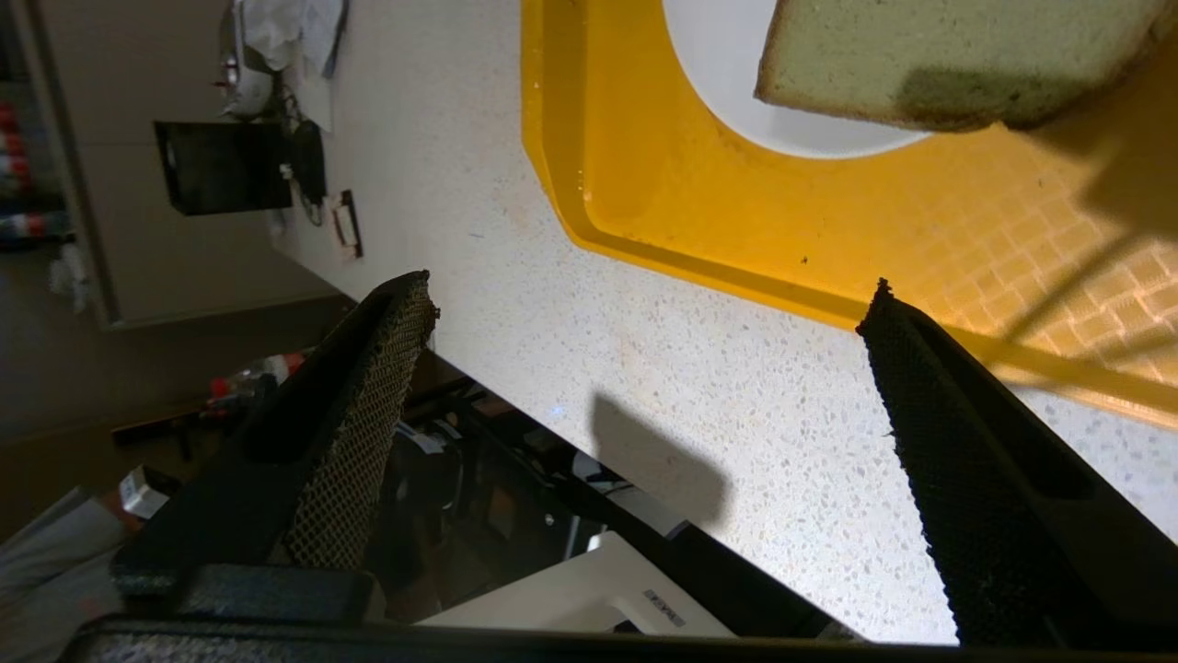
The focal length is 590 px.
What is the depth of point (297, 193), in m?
0.961
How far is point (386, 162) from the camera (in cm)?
66.9
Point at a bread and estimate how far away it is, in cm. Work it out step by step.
Location: (948, 55)
Opposite edges: (759, 66), (1133, 66)
Size in the image = 1133 − 759 = 374 px
Physical size ≈ 13.0 cm
Distance from the camera = focal length × physical size ÷ size in the image = 590 × 13.0 ÷ 374 = 20.5 cm
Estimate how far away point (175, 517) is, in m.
0.067
